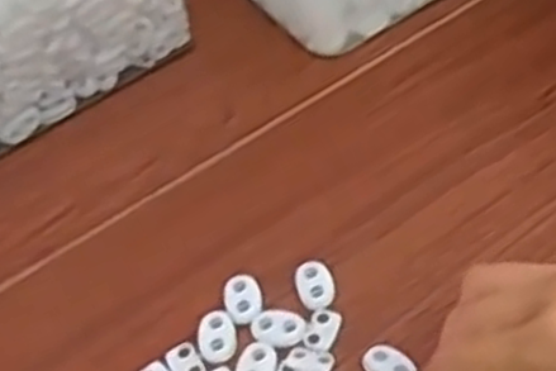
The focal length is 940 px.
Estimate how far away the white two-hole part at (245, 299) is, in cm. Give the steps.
Edges: (243, 274), (243, 324)
Actual span ≈ 2.1 cm
Span in pixels = 324 − 274 = 50 px
Distance = focal length × actual span ÷ span in pixels = 940 × 2.1 ÷ 50 = 39.5 cm
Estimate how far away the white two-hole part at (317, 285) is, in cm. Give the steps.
Edges: (315, 260), (315, 310)
Actual span ≈ 2.1 cm
Span in pixels = 310 − 260 = 50 px
Distance = focal length × actual span ÷ span in pixels = 940 × 2.1 ÷ 50 = 39.5 cm
